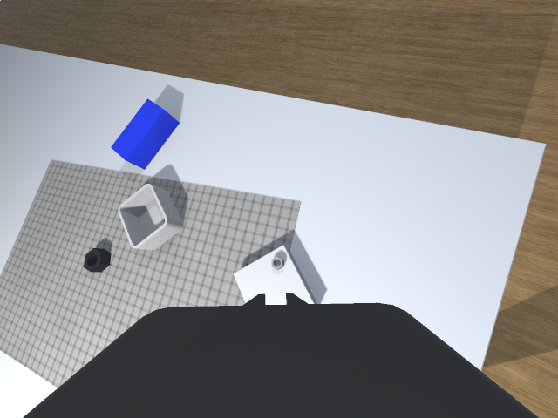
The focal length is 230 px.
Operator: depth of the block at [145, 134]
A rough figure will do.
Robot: Somewhere near 43cm.
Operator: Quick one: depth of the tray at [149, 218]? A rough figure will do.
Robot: 44cm, roughly.
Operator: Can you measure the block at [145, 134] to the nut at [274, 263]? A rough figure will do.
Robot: That's roughly 35cm.
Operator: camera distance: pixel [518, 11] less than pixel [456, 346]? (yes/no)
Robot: no
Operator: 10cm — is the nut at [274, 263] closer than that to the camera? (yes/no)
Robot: no
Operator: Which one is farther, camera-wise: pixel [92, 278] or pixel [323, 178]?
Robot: Pixel [92, 278] sits farther back.
